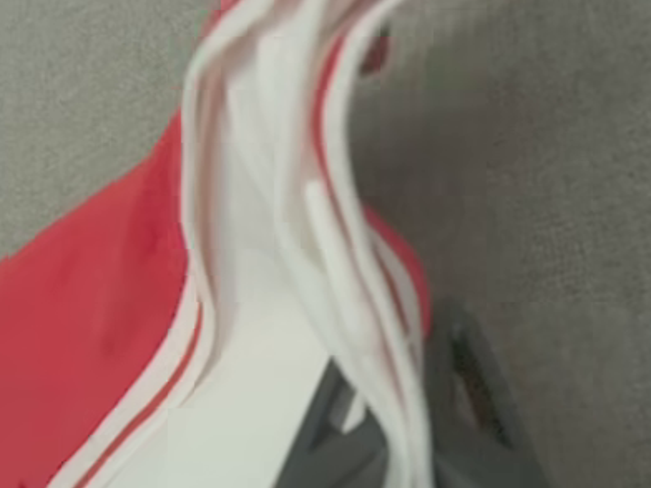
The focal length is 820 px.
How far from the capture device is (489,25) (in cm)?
14.8

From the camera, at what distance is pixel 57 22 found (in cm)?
26.6

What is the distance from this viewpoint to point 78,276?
0.203 m

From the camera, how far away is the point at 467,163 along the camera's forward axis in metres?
0.145

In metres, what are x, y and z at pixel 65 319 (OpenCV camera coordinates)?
(-0.063, 0.019, 0.204)

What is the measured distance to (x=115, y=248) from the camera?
191 mm

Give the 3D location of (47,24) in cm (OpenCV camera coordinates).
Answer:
(-8.9, -7.1, 27.1)

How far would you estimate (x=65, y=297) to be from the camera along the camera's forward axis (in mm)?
206

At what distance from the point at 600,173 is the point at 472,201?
2.3 cm

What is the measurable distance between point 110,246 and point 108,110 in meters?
0.052

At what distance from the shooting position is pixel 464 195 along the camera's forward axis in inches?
5.65

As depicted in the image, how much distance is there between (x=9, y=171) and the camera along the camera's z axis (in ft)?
0.865

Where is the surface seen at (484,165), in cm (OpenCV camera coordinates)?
(2.8, -1.4, 14.2)

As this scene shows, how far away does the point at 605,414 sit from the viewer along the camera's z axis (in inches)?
4.80
